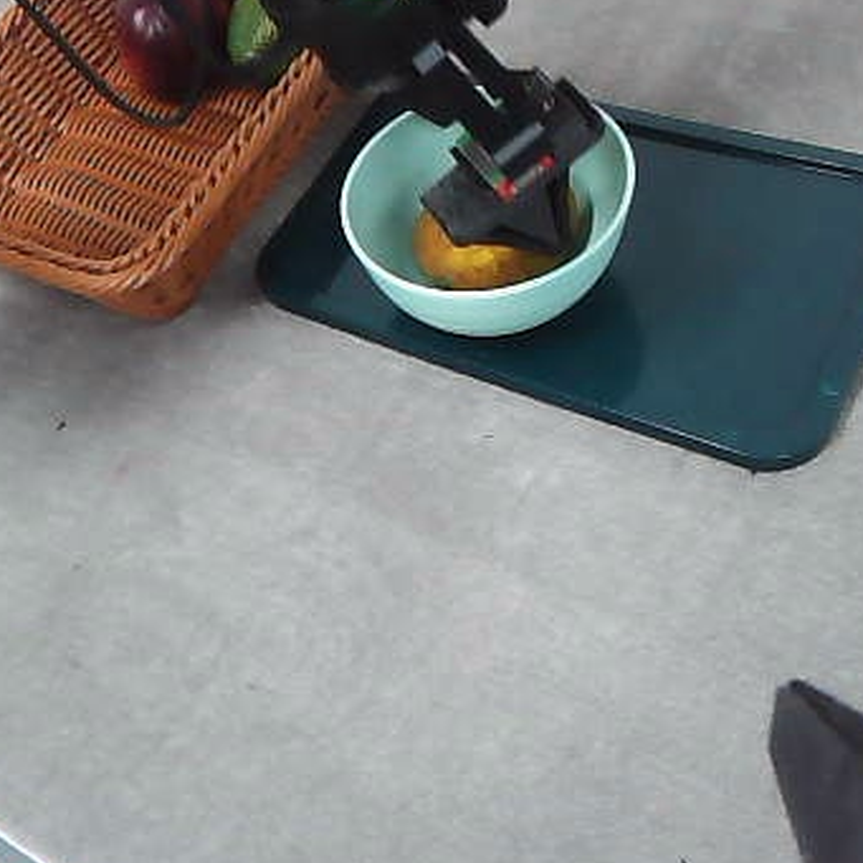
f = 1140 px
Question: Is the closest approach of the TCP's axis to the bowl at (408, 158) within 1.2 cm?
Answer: nope

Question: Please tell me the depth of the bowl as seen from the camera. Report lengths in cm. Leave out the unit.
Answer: 49.9

